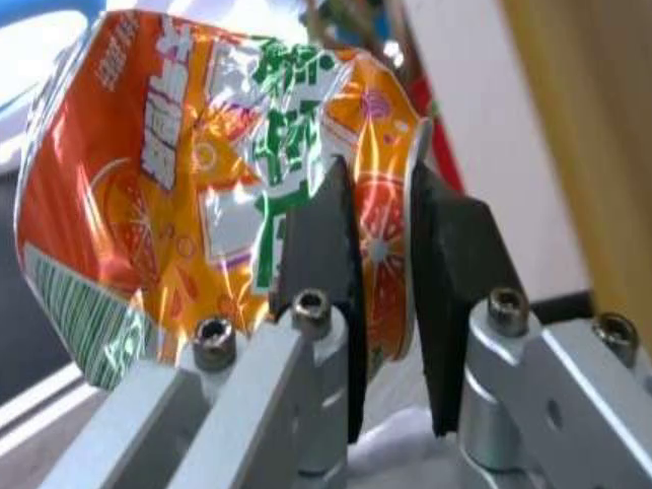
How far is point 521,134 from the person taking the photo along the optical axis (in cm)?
106.1

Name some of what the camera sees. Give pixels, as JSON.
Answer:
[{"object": "can", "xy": [182, 156]}]

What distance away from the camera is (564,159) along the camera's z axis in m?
0.387

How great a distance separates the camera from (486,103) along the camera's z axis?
3.619 feet

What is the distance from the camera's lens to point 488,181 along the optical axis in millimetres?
1168

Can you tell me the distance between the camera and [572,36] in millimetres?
399

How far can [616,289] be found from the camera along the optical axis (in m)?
0.384
